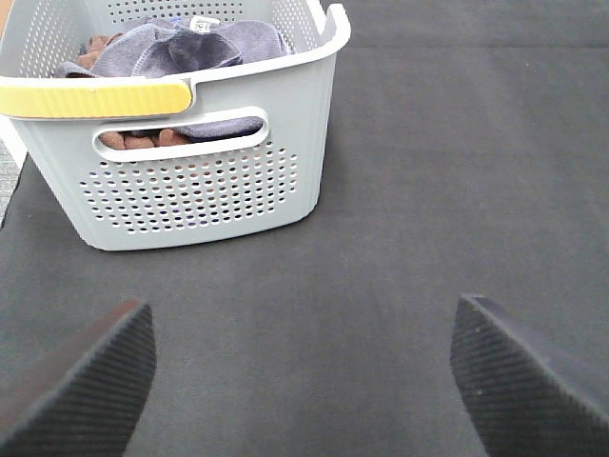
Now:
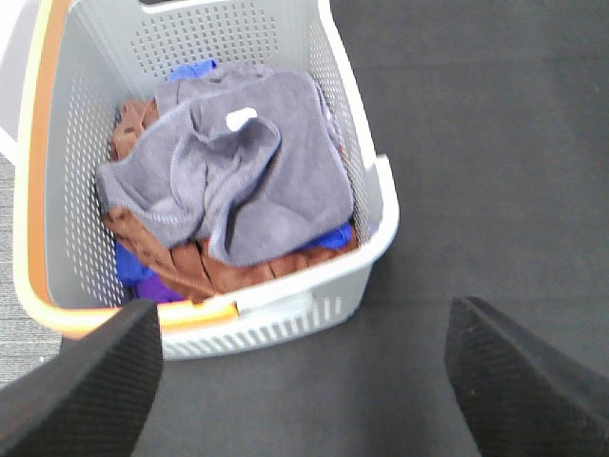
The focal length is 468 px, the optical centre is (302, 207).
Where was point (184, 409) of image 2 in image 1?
[123, 297]
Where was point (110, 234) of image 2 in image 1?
hidden
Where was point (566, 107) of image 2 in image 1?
[501, 76]
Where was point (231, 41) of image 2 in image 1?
[201, 0]
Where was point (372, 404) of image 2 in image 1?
[326, 291]
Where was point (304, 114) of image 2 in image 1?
[265, 47]
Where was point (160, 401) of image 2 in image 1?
[97, 290]
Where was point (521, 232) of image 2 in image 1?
[468, 160]
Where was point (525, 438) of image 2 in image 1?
on the gripper
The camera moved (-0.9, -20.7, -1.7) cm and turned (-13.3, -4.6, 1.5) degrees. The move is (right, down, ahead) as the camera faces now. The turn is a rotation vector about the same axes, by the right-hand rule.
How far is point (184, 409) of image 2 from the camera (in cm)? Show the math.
In image 1: (123, 297)
Lens distortion: small
Without the rotation = (123, 297) rotated by (13.3, 4.6, -1.5) degrees = (169, 190)
Shift in y = 190 - 409 = -219 px
Pixels from centre = 190 - 207 = -17 px
Depth = (focal length * move down - pixels from centre * move ahead) / shift = (468 * (-20.7) - (-17) * (-1.7)) / (-219) = (-9687.6 - 28.9) / (-219) = -9716.5 / (-219) = 44.4 cm
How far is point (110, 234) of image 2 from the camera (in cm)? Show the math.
In image 1: hidden, so can't triangulate
Estimated depth: about 48.1 cm
